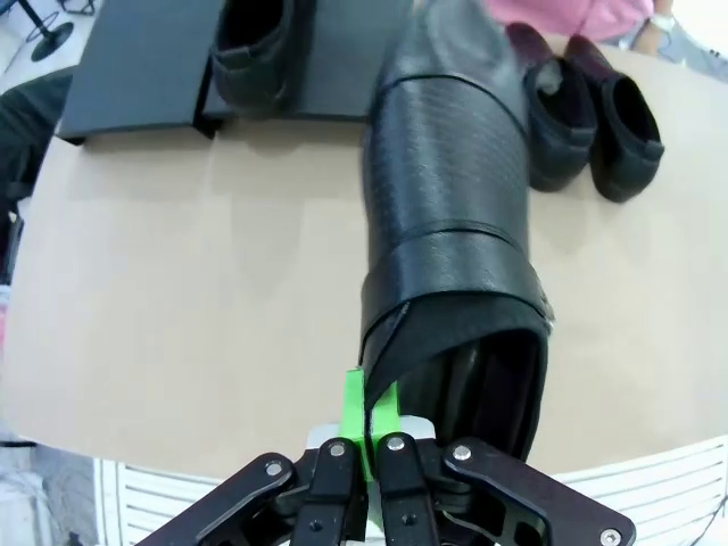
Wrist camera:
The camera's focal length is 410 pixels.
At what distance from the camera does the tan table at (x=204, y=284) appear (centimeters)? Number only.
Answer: 40.8
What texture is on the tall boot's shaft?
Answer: It has fine, closely spaced ridges or lines across it.
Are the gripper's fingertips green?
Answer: Yes, bright green.
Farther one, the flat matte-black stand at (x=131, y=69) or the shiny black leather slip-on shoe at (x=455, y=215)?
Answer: flat matte-black stand
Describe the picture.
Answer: A gripper with green fingertips holds the top edge of a black boot over a tan table, with other dark shoes and flat black boxes or stands behind it.
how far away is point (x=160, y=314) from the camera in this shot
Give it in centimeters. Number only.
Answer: 39.9
